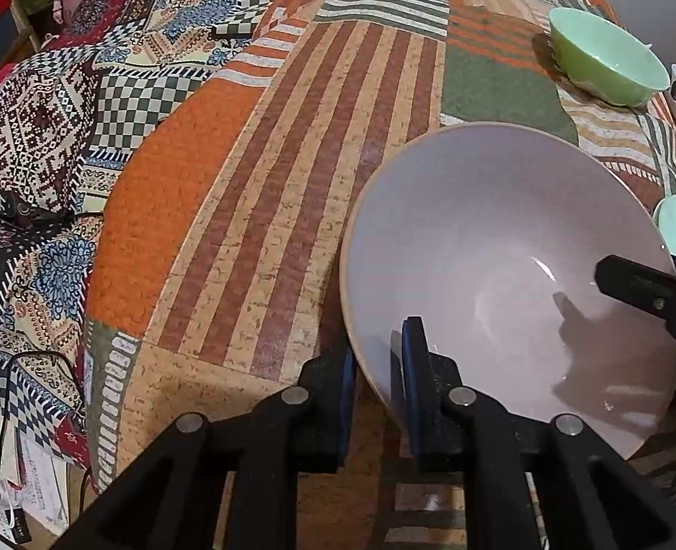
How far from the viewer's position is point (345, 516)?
12.0cm

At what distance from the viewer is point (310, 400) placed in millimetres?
80

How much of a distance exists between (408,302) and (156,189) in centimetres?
15.6

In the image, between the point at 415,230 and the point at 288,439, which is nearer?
the point at 288,439

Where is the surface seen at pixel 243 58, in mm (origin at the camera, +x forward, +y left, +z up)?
(231, 81, 167)

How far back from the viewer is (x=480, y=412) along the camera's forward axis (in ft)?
0.228

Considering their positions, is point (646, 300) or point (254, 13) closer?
point (646, 300)

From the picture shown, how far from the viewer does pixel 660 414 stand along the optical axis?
88 mm

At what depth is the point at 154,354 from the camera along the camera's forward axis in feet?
0.465

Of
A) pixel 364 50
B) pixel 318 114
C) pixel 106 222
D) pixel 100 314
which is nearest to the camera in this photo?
pixel 100 314

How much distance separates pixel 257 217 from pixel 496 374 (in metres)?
0.139

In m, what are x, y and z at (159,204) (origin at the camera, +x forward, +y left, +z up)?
(0.179, 0.104, 0.037)

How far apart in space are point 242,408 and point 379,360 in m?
0.067

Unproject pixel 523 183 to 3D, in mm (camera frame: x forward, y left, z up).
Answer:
(149, -90, 44)

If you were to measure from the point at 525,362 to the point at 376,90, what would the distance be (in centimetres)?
19.1

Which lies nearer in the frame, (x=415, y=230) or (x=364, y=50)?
(x=415, y=230)

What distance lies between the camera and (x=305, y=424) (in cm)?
7.7

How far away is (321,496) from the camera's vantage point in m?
0.124

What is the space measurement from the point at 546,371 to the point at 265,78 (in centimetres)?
25.8

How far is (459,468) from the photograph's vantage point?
6.5 centimetres

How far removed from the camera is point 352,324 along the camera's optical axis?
0.341 ft

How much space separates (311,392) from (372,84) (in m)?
0.207

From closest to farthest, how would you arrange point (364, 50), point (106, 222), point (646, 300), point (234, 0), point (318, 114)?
point (646, 300), point (106, 222), point (318, 114), point (364, 50), point (234, 0)
